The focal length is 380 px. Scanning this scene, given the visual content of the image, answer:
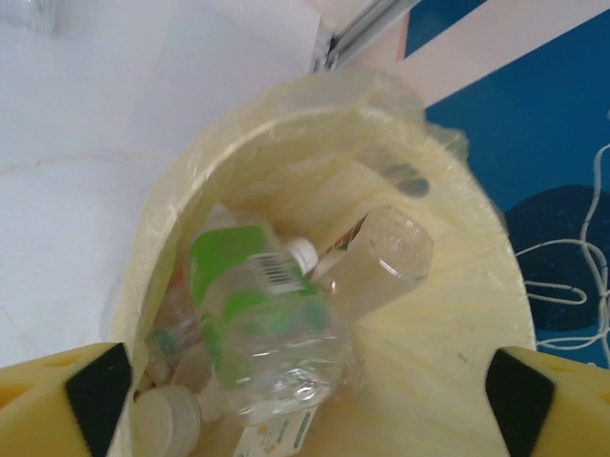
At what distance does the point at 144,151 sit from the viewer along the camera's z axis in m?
0.430

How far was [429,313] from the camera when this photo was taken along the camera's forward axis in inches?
11.91

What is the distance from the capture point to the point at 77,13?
417mm

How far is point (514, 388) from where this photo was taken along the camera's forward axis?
83 mm

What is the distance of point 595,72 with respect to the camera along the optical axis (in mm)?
292

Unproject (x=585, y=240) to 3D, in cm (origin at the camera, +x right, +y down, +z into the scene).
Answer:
(19.6, 0.8, 25.7)

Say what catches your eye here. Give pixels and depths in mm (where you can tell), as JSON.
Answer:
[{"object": "green-labelled bottle", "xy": [257, 334]}, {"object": "bin", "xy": [285, 115], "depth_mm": 175}, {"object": "clear bottle", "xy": [381, 252]}]

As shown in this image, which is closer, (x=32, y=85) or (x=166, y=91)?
(x=32, y=85)

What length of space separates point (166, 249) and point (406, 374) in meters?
0.247

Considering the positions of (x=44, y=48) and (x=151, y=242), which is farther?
(x=44, y=48)

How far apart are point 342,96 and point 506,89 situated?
246mm

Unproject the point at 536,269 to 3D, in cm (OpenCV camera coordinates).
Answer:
(17.5, 3.1, 27.8)

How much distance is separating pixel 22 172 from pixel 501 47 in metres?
0.497

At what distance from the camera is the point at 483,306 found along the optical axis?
0.891 ft

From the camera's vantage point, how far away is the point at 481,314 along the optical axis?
0.273 m

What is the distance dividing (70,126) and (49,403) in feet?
1.338

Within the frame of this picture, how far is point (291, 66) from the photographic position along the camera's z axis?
0.578 metres

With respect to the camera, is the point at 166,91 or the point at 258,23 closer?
the point at 166,91
